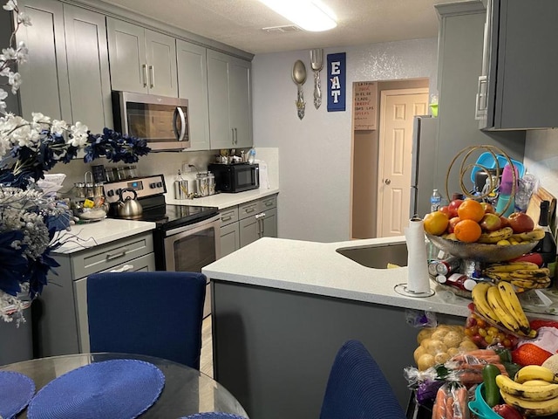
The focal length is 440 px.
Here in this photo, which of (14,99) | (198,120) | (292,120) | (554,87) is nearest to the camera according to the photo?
(554,87)

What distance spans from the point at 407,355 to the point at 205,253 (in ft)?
7.43

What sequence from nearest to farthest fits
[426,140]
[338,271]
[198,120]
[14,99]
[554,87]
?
[554,87] < [338,271] < [14,99] < [426,140] < [198,120]

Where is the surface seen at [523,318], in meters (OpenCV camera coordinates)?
(0.67, 0.30, 1.20)

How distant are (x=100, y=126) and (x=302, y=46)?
7.60 feet

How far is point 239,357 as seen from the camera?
1854 millimetres

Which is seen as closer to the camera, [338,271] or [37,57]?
[338,271]

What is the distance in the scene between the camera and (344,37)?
13.3 ft

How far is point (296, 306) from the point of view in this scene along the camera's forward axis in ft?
5.65

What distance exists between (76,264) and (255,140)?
115 inches

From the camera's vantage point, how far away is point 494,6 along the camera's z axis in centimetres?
138

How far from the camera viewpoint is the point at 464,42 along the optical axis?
2824mm

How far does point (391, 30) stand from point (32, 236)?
365cm

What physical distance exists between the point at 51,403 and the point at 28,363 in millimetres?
395

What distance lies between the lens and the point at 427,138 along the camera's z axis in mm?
3145

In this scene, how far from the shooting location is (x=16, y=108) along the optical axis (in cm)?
245

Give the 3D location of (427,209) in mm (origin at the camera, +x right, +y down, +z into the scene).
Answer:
(1109, -3, 3266)

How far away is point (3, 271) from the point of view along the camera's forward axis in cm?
82

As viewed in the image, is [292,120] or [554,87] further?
[292,120]

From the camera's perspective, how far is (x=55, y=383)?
138 cm

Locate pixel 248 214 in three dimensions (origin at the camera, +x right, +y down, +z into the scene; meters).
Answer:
(-0.31, 0.05, 4.33)

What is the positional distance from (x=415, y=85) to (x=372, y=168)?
3.69 feet

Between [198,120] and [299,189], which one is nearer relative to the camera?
[198,120]
